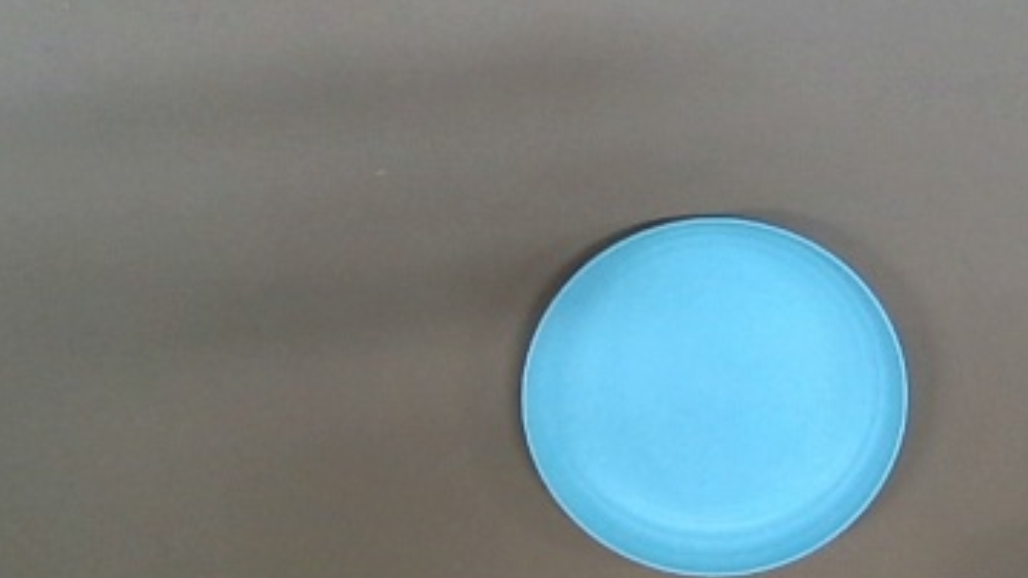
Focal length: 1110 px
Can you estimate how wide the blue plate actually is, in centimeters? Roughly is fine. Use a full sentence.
The span of the blue plate from edge to edge is 20 centimetres.
